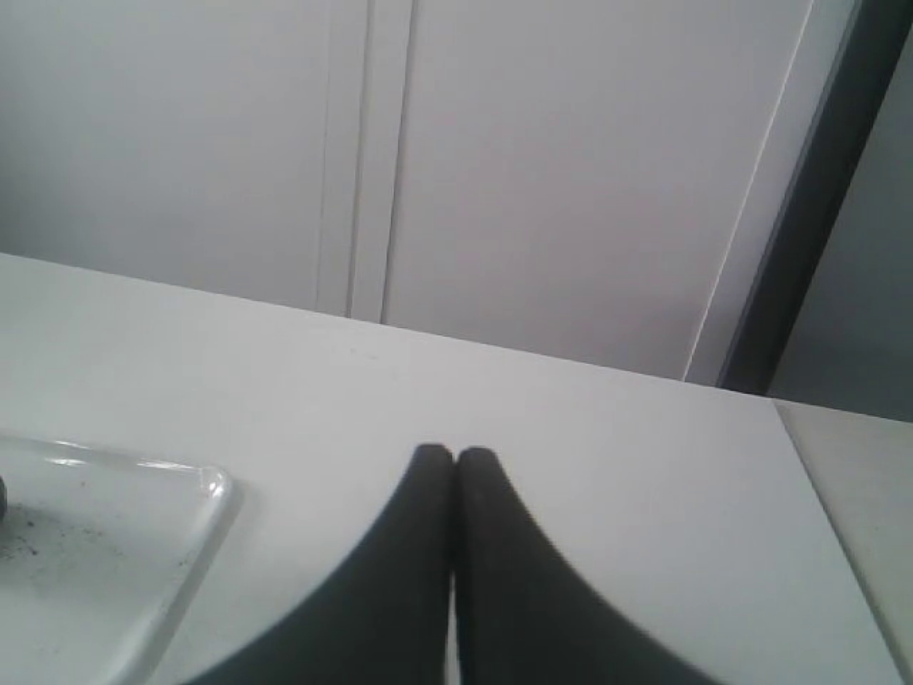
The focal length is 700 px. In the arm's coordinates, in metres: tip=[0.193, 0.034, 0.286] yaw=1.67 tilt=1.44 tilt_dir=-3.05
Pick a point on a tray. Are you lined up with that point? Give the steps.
Tray: at (173, 530)
Going straight down, the gripper lands: below the image
Error right in the image ≈ -0.170 m
Error up in the image ≈ 0.271 m
Image right, in the arm's axes = (cos(yaw), sin(yaw)) = (cos(1.67), sin(1.67)) = (-0.099, 0.995)
Image up, in the arm's axes = (-sin(yaw), cos(yaw)) = (-0.995, -0.099)
Move = error right * image right + error up * image up = -0.170 * (-0.099, 0.995) + 0.271 * (-0.995, -0.099) = (-0.253, -0.196) m
Target = tip + move = (0.193, 0.034) + (-0.253, -0.196) = (-0.060, -0.162) m
Distance to move = sqrt((-0.253)^2 + (-0.196)^2) = 0.320 m
Lined up (within 0.02 m)? 0.320 >= 0.02, so no
